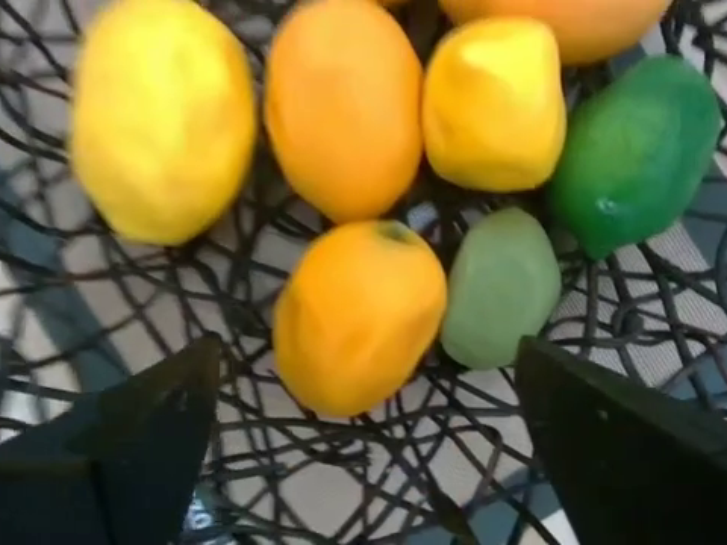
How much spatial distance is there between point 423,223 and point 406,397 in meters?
0.080

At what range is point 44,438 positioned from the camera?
0.059 m

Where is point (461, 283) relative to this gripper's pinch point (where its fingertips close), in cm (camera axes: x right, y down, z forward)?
(3.2, -1.5, 6.5)

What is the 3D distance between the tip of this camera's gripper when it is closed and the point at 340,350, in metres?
0.047

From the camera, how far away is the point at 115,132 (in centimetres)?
14.8

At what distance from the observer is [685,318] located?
0.232m

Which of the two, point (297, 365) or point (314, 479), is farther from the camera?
point (314, 479)

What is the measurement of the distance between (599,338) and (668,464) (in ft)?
0.545

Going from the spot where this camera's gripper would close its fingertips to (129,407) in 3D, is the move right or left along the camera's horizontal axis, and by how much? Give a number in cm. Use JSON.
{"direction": "left", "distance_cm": 3.5}

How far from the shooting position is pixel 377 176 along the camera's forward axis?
163 mm

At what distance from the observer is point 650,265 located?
224mm

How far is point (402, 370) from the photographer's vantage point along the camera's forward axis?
0.167 meters

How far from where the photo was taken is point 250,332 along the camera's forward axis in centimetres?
22.0

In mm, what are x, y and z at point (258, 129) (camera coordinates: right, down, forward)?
(-39, -53, 181)

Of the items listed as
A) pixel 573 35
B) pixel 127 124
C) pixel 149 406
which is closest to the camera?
pixel 149 406

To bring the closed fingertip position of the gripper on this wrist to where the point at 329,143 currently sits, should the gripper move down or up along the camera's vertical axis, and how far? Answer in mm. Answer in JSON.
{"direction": "up", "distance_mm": 61}

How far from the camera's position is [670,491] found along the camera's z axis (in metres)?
0.068

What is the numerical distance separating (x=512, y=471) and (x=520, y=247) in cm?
11.3

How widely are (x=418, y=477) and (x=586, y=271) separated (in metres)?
0.118

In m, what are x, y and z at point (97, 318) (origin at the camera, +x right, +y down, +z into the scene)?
(-0.124, 0.022, 0.219)

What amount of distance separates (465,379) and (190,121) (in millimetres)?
157

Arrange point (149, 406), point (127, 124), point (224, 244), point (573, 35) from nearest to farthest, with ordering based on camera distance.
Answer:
1. point (149, 406)
2. point (127, 124)
3. point (573, 35)
4. point (224, 244)

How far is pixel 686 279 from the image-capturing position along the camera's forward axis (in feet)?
0.736

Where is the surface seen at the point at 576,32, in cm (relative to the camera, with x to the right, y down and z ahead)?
(7.1, -8.1, 17.1)

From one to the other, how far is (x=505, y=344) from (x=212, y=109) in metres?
0.127

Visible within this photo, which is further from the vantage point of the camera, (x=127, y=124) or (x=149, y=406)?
(x=127, y=124)

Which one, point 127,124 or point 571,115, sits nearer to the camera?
point 127,124
